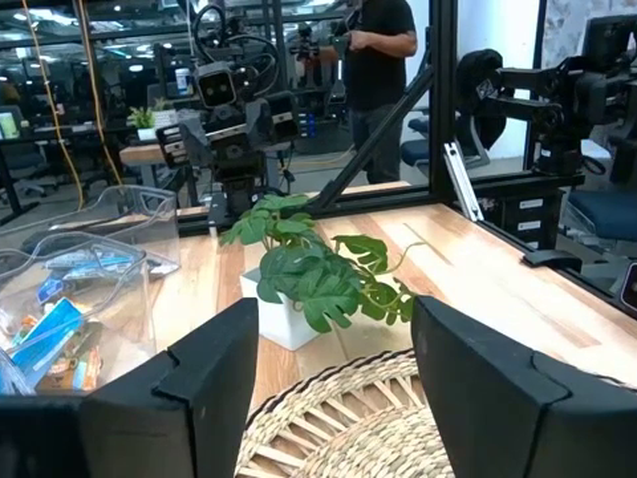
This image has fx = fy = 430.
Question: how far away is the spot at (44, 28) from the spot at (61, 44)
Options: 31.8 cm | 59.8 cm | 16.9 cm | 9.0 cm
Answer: 16.9 cm

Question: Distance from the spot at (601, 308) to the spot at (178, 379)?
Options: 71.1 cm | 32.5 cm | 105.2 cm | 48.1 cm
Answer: 48.1 cm

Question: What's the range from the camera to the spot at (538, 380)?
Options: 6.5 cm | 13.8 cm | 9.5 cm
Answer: 6.5 cm

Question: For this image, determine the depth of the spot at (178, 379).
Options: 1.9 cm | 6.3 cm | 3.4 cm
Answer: 6.3 cm

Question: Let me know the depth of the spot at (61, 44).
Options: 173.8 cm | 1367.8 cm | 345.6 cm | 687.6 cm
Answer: 345.6 cm

